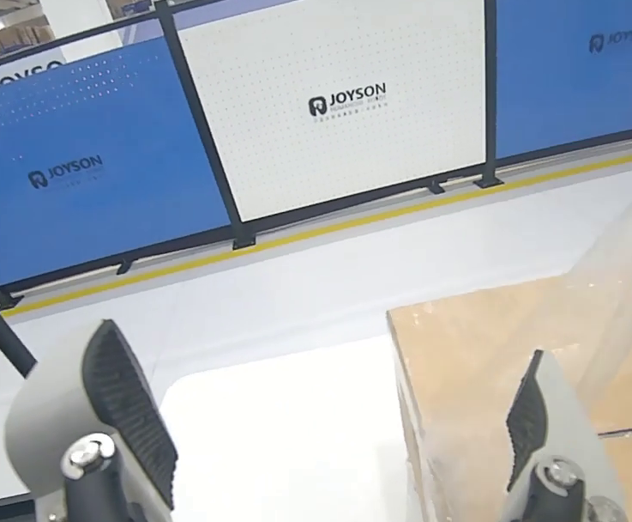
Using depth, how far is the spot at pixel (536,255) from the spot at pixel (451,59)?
Roughly 1.12 metres.
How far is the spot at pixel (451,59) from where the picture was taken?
Around 2.20 metres.
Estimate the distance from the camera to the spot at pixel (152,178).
Looks like 2.22 metres.
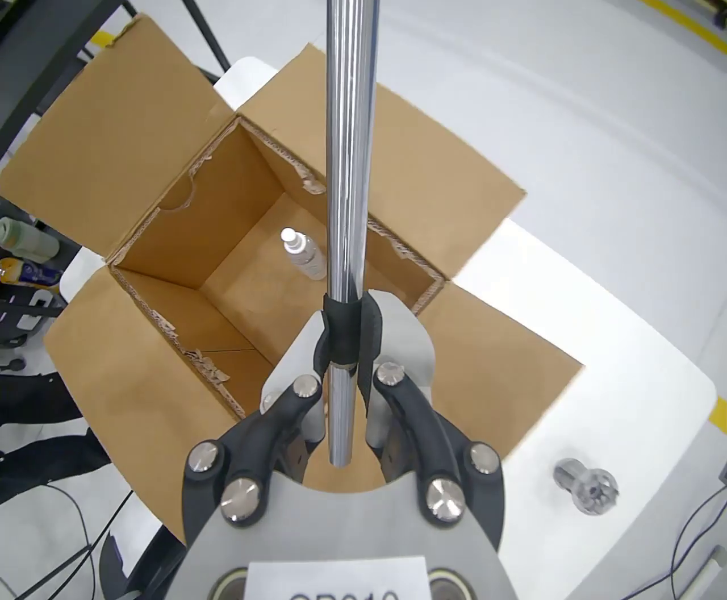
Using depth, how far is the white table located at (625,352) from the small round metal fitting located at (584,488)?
Roughly 0.20 metres.
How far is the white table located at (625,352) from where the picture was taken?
Around 0.37 metres.
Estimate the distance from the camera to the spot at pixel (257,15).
Looks like 1.29 metres.
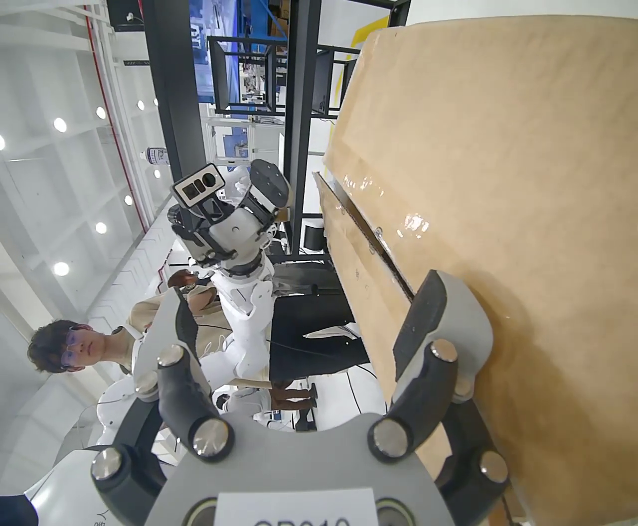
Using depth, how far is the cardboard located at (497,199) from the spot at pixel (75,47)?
Roughly 5.61 metres.
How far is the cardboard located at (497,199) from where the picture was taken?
Around 0.09 metres.
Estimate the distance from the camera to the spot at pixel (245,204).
Looks like 0.29 metres.
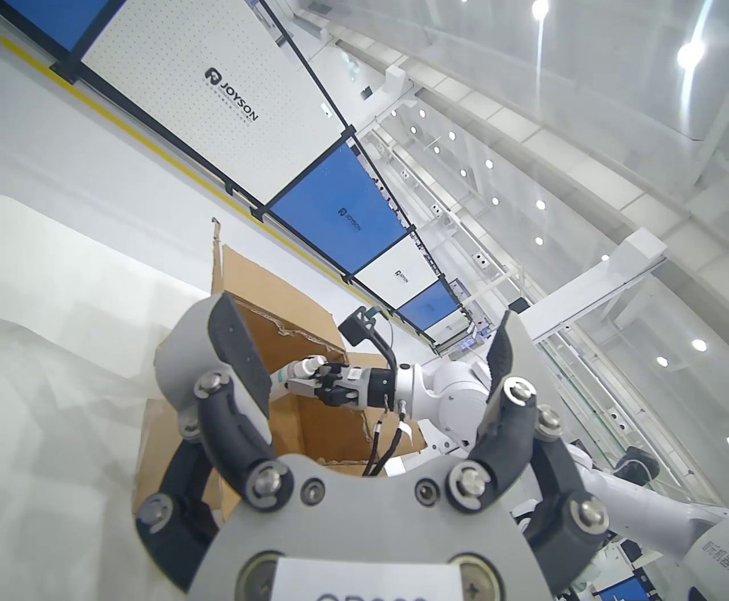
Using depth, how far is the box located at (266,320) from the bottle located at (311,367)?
Roughly 0.12 metres.
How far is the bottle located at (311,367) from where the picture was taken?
Around 0.40 metres.
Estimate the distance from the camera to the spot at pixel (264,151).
Looks like 2.17 metres.
